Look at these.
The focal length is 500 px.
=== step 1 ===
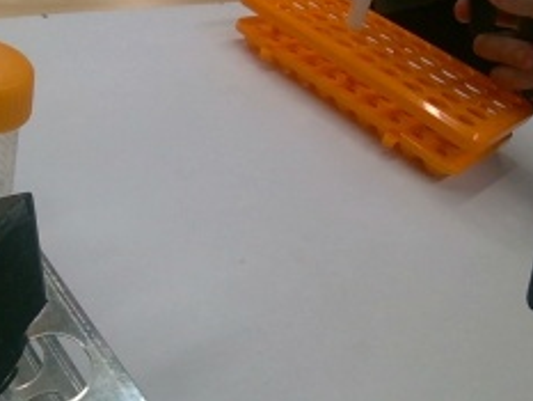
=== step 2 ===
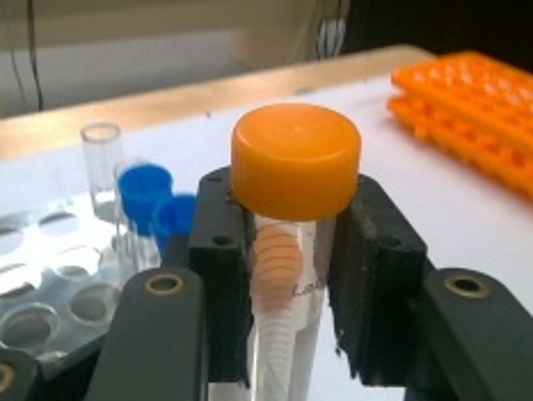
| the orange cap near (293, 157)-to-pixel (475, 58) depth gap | 0.414 metres |
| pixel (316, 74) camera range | 0.609 metres |
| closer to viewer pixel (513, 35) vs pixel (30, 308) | pixel (30, 308) |
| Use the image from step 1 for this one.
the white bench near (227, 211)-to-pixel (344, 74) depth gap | 0.132 metres |
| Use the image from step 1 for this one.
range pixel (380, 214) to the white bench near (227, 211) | 0.105 metres |
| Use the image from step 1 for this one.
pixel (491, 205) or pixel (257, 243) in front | pixel (257, 243) |
